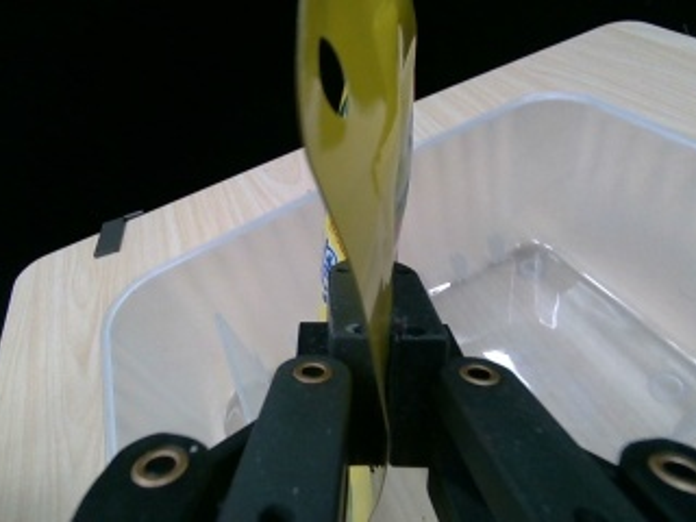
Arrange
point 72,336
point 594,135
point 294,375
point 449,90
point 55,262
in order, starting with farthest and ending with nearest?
point 449,90 > point 55,262 > point 72,336 > point 594,135 > point 294,375

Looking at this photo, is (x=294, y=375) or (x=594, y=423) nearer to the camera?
(x=294, y=375)

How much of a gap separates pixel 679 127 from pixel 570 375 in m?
0.219

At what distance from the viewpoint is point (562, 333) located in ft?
0.803

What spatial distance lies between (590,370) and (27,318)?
1.224ft

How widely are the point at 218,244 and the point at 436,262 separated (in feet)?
0.403

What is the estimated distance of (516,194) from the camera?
26.4 centimetres

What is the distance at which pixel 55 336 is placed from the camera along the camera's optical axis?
323 millimetres

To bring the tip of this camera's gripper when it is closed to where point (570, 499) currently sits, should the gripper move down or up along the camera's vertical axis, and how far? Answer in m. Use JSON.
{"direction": "down", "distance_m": 0.018}

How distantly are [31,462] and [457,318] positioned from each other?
0.252 m

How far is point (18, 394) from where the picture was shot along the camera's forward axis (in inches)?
11.48

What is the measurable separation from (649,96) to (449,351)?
15.00 inches

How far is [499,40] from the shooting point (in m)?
1.016

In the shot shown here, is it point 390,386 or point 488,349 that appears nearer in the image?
point 390,386

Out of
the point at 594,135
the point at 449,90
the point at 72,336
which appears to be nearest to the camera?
the point at 594,135

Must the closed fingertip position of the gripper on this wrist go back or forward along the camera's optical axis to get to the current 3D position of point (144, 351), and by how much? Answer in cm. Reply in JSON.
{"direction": "forward", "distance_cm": 8.5}

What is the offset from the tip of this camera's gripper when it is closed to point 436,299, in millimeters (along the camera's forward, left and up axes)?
(160, -47, -15)

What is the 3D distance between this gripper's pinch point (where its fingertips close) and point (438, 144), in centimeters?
13.5

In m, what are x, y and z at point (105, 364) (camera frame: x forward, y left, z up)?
(0.173, 0.092, -0.039)

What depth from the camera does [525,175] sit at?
0.841 feet

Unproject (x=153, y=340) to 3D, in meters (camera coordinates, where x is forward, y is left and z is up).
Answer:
(0.205, 0.087, -0.035)

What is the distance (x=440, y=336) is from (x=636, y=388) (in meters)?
0.187

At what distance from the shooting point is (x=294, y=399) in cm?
6.6

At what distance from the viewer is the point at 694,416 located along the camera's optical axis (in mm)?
205

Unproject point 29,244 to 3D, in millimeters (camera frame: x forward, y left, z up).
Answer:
(882, 620, 32)

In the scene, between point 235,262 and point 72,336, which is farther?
point 72,336

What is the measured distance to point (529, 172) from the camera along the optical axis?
0.256 m
